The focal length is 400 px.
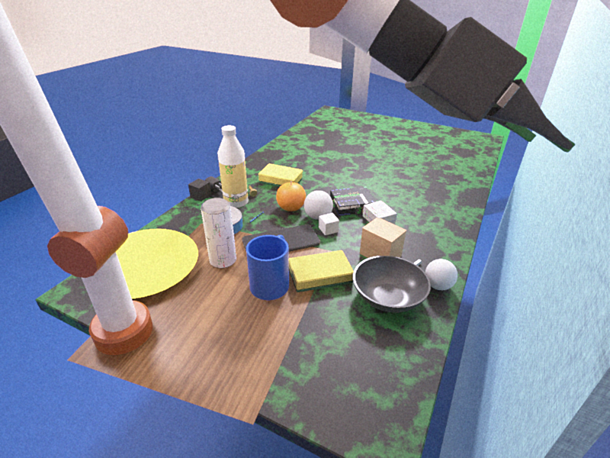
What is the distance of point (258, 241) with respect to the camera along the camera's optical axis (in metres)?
0.72

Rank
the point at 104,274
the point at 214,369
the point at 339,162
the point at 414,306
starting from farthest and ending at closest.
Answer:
the point at 339,162, the point at 414,306, the point at 214,369, the point at 104,274

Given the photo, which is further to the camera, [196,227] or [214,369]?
[196,227]

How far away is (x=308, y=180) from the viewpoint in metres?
1.09

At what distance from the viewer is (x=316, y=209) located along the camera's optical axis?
35.05 inches

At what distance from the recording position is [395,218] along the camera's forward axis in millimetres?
908

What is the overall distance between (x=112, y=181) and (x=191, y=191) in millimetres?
1818

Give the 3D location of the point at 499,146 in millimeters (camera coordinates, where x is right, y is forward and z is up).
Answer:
(632, 1293, 266)

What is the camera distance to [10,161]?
229.9 centimetres

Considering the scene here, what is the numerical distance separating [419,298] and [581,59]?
54.7 cm

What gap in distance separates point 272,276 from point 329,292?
0.387ft

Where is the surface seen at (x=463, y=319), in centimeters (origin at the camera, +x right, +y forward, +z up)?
(64.4, 161.5, -36.6)

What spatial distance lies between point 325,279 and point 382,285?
108 millimetres

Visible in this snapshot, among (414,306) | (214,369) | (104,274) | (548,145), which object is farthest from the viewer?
(548,145)

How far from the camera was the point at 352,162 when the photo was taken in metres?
1.19

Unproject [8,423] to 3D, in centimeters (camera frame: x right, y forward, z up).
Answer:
(-92.6, 124.3, -60.5)

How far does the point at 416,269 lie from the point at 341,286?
14.1 cm

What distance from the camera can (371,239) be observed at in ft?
2.59

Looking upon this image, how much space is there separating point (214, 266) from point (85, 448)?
0.85 m

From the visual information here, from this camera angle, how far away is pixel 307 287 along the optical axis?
730mm

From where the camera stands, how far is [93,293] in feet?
1.85

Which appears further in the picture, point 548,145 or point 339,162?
point 339,162
